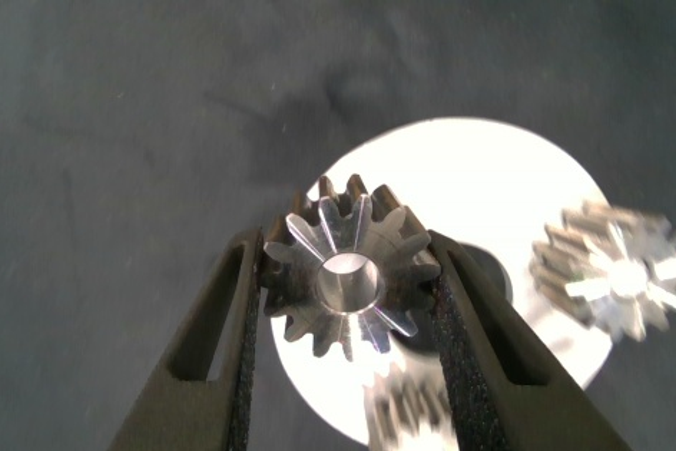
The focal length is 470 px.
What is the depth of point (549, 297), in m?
0.168
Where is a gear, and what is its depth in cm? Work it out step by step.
Position in the image: (613, 265)
Opposite edges: (585, 322), (645, 213)
Apparent size = √((645 - 585)² + (322 - 213)²) = 124 px
True size ≈ 3.9 cm
Distance = focal length · true size / apparent size = 470 · 3.9 / 124 = 14.8 cm
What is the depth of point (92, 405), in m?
0.201
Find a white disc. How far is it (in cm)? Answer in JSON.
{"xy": [486, 181], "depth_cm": 17.0}
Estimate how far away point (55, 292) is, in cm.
18.8
